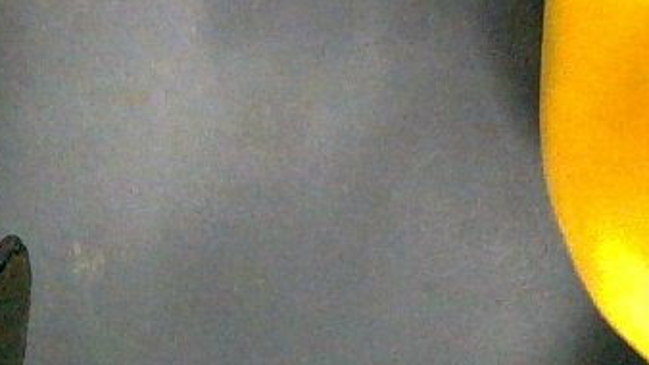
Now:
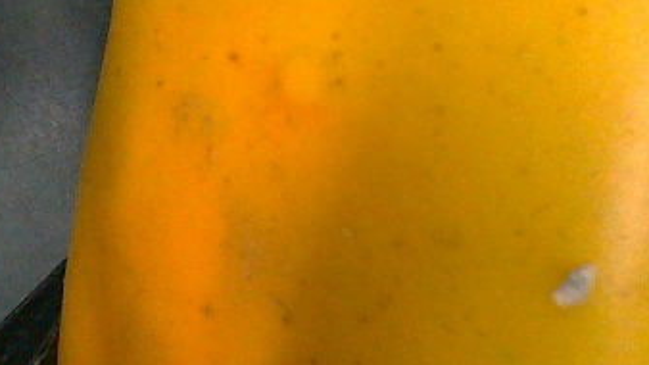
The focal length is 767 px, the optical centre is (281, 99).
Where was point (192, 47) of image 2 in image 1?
out of view
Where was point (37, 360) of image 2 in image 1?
on the gripper
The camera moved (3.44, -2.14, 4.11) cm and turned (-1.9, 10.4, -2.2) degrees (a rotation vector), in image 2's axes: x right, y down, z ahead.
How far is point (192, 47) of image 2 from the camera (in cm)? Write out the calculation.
In image 1: out of view, so can't triangulate
Depth by eye ≈ 6.0 cm
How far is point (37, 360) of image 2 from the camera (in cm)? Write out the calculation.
In image 1: it moves with the camera, so can't triangulate
Depth by eye ≈ 7.3 cm
